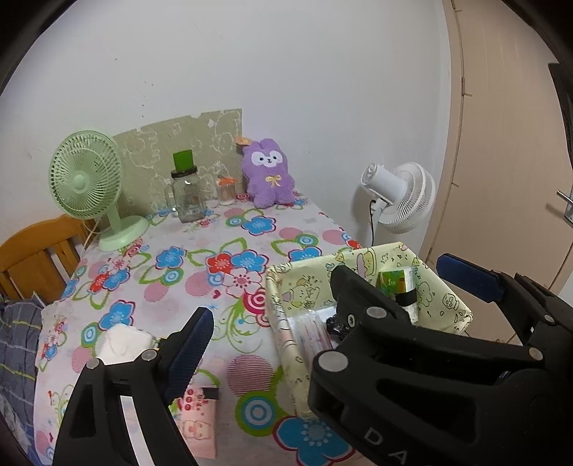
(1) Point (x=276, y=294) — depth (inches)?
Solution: Roughly 8.4 in
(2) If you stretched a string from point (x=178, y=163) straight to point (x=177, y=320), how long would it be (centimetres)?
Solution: Roughly 38.6 cm
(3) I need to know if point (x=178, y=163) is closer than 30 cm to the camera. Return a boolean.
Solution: False
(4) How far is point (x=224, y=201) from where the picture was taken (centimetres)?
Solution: Roughly 63.1 cm
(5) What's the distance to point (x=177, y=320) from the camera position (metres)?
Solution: Roughly 0.299 m
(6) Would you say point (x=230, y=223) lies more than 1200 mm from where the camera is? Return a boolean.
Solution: False
